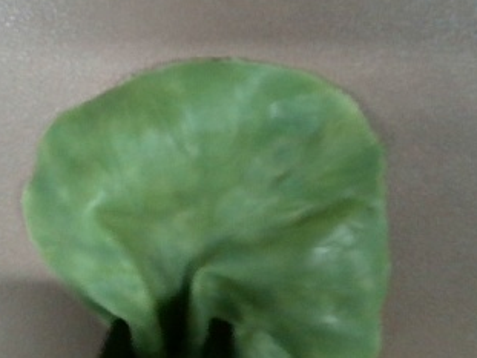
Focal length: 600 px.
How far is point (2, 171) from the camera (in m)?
0.13
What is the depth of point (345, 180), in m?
0.14
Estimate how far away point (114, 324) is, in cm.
14.6
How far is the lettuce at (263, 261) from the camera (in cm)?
14.1
